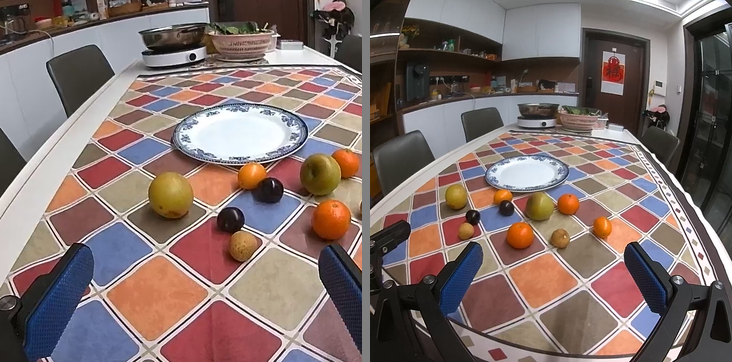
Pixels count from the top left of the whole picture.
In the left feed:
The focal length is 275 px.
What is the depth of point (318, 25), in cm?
212.3
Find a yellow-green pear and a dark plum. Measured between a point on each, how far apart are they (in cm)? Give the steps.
Yellow-green pear: at (170, 194), depth ≈ 27.9 cm
Dark plum: at (270, 190), depth ≈ 30.0 cm
Gap in the image plane ≈ 10.8 cm
Depth gap = 30.0 − 27.9 = 2.1 cm
Total distance = √(gap in the image plane² + depth gap²) = √(10.8² + 2.1²) = 11.0 cm
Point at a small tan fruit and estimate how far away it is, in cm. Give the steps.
Location: (242, 245)
Edge pixels: (231, 256), (253, 234)
Size in the image = √((253 − 231)² + (256 − 234)²) = 31 px
Actual size ≈ 2.8 cm
Depth = focal length × actual size ÷ size in the image = 275 × 2.8 ÷ 31 = 24.8 cm
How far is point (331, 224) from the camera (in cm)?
23.8
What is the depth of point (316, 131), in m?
0.448
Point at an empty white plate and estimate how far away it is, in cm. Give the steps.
Location: (239, 137)
Edge pixels: (172, 137), (308, 131)
Size in the image = √((308 − 172)² + (137 − 131)²) = 136 px
Actual size ≈ 22.2 cm
Depth = focal length × actual size ÷ size in the image = 275 × 22.2 ÷ 136 = 44.9 cm
